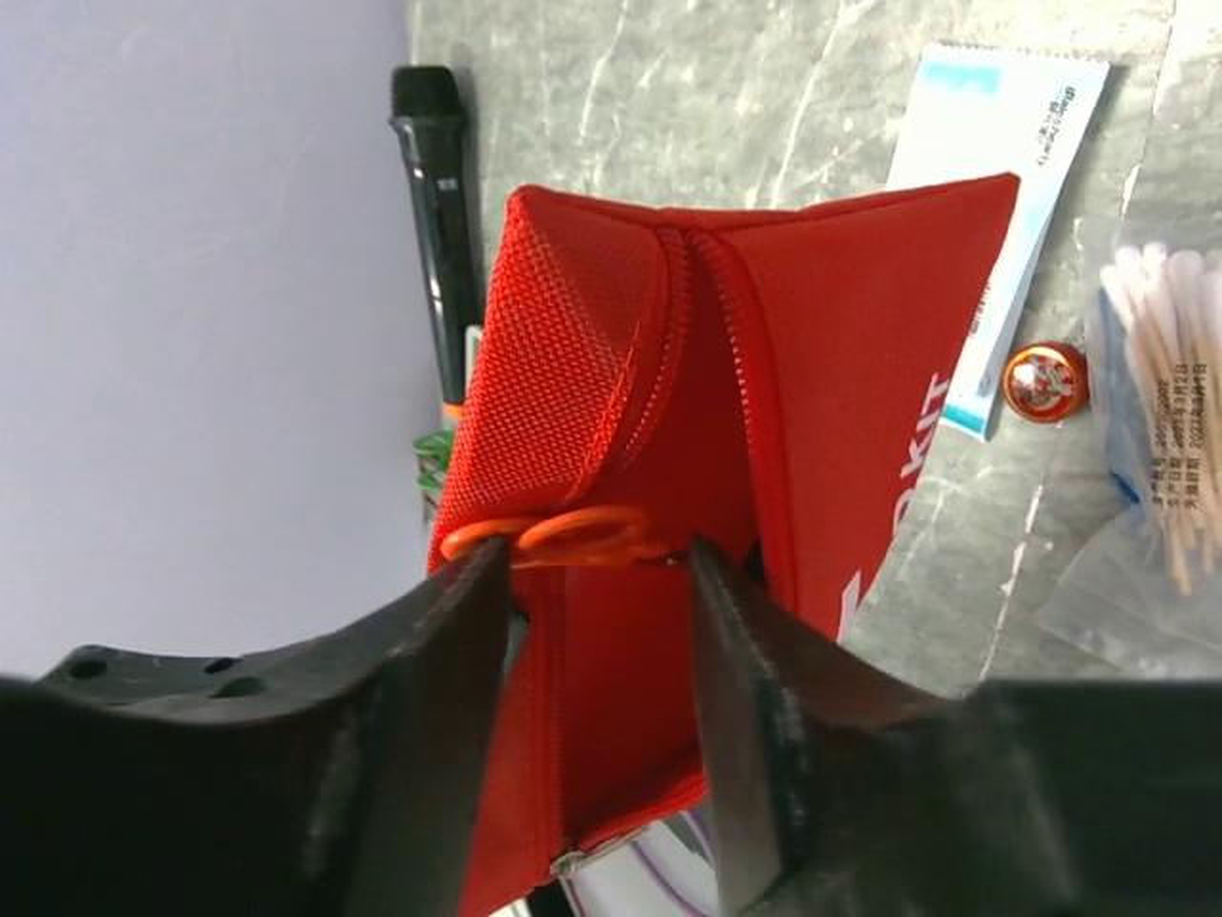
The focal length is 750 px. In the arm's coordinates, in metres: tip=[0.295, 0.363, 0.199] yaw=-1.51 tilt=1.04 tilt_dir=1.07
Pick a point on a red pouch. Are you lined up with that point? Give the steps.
Red pouch: pixel (728, 373)
Going straight down, the gripper lands at: (606, 545)
Offset right in the picture ≈ 0.009 m
Offset up in the picture ≈ 0.034 m
Picture right, in the arm's axes = (cos(yaw), sin(yaw)) = (cos(-1.51), sin(-1.51)) = (0.061, -0.998)
Picture up, in the arm's axes = (-sin(yaw), cos(yaw)) = (0.998, 0.061)
Move = offset right × picture right + offset up × picture up = 0.009 × (0.061, -0.998) + 0.034 × (0.998, 0.061) = (0.034, -0.007) m
Target = tip + move = (0.295, 0.363) + (0.034, -0.007) = (0.329, 0.356) m
Distance to move = √(0.034² + (-0.007)²) = 0.035 m
Lined up (within 0.02 m)? 0.035 ≥ 0.02, so no
